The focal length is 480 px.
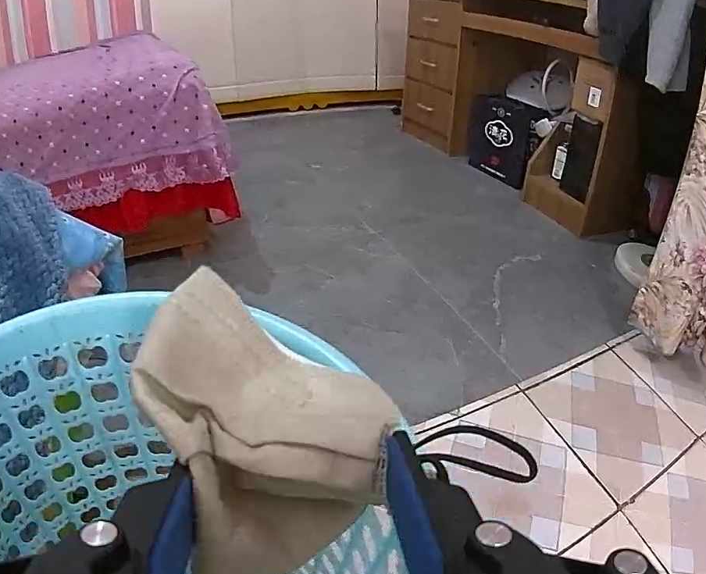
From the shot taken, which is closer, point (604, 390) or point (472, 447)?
point (472, 447)

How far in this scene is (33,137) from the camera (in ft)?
2.67

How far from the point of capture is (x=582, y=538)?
614 mm

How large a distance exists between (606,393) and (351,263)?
68.5 centimetres

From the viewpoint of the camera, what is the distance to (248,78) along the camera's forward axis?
228.2cm

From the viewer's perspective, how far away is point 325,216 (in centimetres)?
142.6

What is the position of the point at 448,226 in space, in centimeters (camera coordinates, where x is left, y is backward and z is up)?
(-28.8, -141.9, 18.3)

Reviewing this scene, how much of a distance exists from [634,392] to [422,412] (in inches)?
18.85

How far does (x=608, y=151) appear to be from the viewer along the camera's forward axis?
4.175 feet

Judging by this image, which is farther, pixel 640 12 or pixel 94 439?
pixel 640 12

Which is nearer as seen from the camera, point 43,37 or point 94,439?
point 94,439

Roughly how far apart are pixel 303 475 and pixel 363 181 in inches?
63.60

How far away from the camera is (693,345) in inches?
35.32

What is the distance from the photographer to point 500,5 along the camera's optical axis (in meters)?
1.54

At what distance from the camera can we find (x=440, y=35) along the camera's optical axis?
1770 mm

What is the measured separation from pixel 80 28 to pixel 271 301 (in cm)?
237.7

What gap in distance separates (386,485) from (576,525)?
71.1 cm

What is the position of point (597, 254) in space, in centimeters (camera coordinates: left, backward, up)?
(-75.2, -133.9, 10.6)

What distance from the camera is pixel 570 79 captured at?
1504 millimetres

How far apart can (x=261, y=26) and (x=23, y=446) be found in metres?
2.42

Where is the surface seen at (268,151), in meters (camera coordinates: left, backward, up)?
(0.340, -1.918, 0.562)

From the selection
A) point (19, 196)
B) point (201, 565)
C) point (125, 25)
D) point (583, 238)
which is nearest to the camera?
point (201, 565)

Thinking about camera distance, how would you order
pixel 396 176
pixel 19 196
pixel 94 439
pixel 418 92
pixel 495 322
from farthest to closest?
pixel 418 92 > pixel 396 176 > pixel 495 322 > pixel 19 196 > pixel 94 439
